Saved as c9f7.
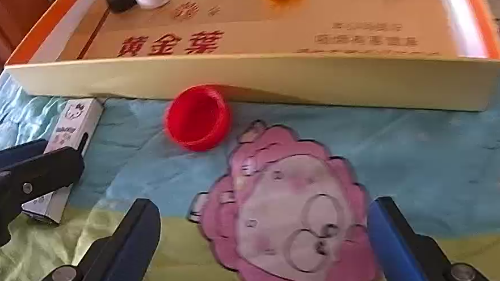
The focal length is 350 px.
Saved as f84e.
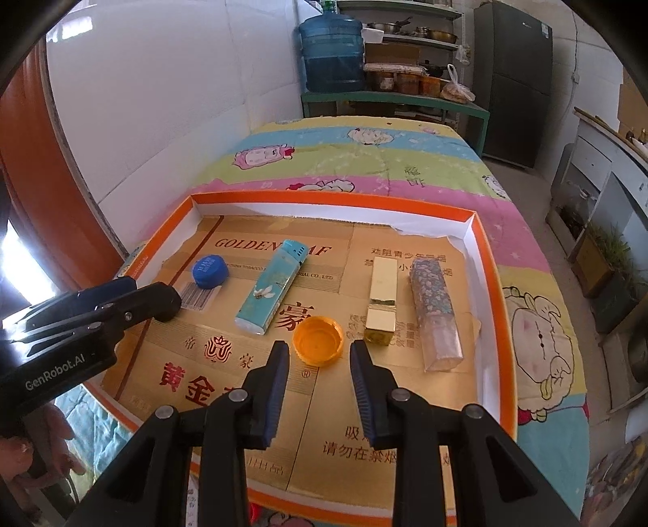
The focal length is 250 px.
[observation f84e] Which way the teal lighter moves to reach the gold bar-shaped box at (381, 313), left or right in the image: right.
